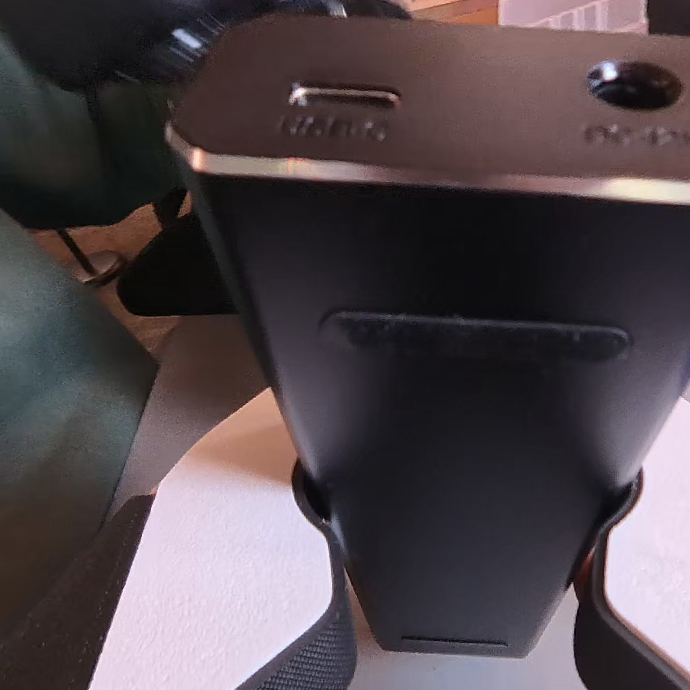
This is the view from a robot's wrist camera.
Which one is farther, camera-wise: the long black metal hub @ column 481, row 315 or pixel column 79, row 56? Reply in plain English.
Of the long black metal hub @ column 481, row 315 and pixel column 79, row 56, the camera is farther from pixel column 79, row 56.
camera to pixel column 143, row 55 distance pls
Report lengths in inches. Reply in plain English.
Pixel column 143, row 55 sits 5.3 inches from the camera.
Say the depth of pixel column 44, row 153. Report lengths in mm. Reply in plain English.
Pixel column 44, row 153 has a depth from the camera of 407 millimetres.
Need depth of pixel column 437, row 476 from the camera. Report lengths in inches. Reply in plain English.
The range from the camera to pixel column 437, row 476 is 3.0 inches.
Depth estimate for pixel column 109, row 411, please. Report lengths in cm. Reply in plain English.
Relative to the camera, pixel column 109, row 411 sits at a depth of 34.9 centimetres.
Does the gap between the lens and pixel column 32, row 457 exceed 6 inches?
Yes.
